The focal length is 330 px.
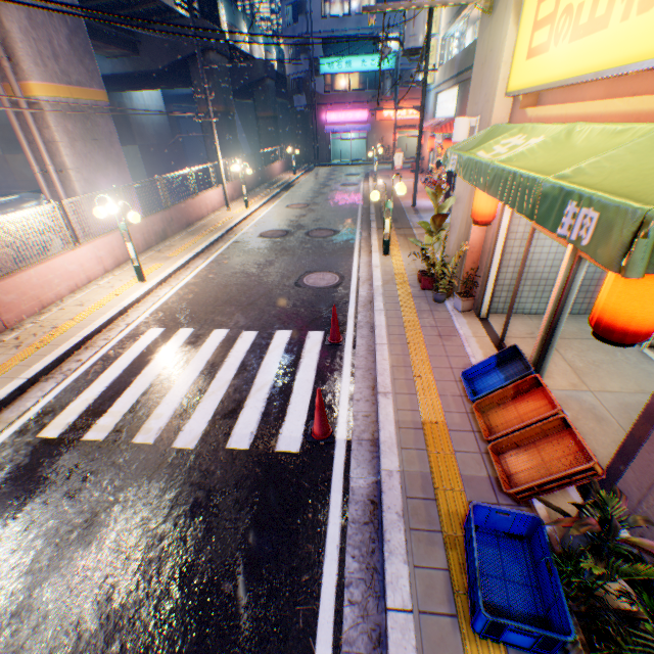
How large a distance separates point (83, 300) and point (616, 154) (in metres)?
10.6

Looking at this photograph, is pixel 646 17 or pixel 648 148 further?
pixel 646 17

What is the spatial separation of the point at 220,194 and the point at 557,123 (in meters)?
17.0

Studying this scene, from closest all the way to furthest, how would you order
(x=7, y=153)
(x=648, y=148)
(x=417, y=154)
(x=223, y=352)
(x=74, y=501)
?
(x=648, y=148) → (x=74, y=501) → (x=223, y=352) → (x=417, y=154) → (x=7, y=153)

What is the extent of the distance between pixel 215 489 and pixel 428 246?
20.9ft

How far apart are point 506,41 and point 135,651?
890 cm

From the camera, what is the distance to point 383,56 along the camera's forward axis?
13398mm

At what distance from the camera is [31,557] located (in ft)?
11.6

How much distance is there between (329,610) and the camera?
10.0ft

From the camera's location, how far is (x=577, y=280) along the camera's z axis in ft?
13.4

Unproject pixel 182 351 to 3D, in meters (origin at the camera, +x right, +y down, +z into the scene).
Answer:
(-3.01, 0.50, 6.81)

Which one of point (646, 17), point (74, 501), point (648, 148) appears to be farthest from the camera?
point (74, 501)

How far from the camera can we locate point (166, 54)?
19.7 metres

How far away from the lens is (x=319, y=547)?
3.52 meters

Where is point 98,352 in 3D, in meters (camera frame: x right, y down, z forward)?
(-4.82, 0.53, 6.91)

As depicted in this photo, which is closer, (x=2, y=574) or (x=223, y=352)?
(x=2, y=574)

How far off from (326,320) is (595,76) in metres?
5.65

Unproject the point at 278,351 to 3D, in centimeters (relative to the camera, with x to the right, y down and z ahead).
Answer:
(-99, 49, 667)

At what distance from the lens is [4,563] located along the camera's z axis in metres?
3.51

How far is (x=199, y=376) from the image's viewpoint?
19.9 ft

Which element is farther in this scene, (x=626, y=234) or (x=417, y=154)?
(x=417, y=154)

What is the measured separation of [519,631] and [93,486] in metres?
4.83

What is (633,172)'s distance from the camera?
2.22 meters
